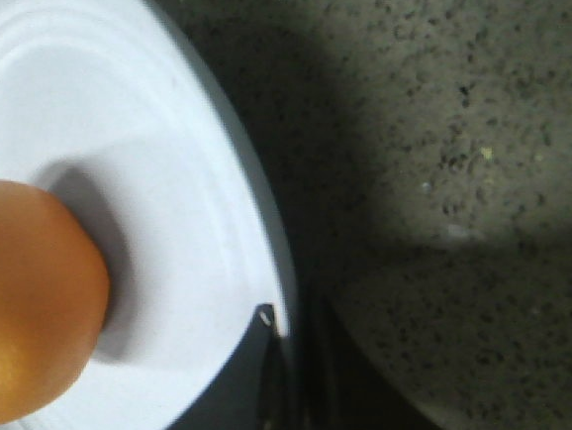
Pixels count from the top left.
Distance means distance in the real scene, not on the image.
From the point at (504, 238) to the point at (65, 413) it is 166mm.
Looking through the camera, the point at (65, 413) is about 185mm away.
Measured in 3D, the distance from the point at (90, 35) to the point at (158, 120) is 34mm.
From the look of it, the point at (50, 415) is 191mm from the camera.
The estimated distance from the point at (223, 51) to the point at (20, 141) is 82mm.
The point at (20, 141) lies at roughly 176mm from the camera.
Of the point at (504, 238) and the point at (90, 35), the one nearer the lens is the point at (504, 238).
